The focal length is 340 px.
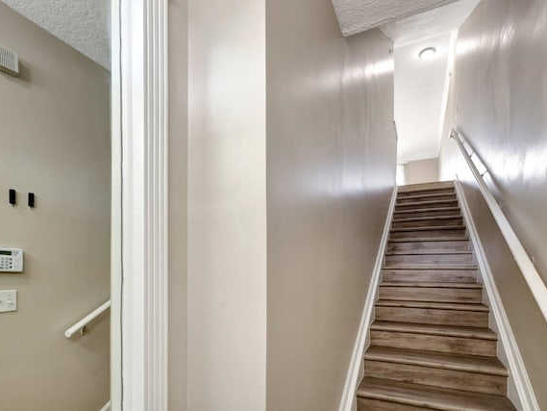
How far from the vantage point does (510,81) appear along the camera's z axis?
6.87 ft

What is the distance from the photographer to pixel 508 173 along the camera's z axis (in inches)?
82.3

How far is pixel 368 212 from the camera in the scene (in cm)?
275

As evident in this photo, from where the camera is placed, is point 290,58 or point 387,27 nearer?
point 290,58

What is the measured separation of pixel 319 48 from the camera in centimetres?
156

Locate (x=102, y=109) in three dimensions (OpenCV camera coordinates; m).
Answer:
(-0.62, -0.35, 1.23)

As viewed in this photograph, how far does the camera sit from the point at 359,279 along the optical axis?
7.68 feet

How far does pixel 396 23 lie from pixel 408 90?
9.22 ft

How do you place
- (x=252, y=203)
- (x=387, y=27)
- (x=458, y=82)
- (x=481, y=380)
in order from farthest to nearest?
1. (x=458, y=82)
2. (x=387, y=27)
3. (x=481, y=380)
4. (x=252, y=203)

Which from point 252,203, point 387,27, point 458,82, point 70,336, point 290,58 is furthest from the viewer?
point 458,82

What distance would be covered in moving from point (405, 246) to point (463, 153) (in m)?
1.11

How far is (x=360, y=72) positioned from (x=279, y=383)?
223 cm

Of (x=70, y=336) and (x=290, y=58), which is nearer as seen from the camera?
(x=290, y=58)

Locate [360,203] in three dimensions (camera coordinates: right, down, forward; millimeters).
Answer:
(624, -14, 2408)

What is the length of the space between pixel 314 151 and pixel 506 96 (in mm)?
1606

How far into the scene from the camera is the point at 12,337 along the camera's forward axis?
1390 mm

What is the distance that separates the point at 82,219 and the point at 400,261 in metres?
2.80

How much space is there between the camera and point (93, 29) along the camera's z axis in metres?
1.26

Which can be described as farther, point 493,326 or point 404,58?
point 404,58

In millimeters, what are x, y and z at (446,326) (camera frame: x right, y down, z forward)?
(1292, 904, 2484)

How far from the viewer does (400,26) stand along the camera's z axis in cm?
373

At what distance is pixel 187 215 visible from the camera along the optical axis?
1.14 metres

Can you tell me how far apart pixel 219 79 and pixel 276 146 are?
297 mm
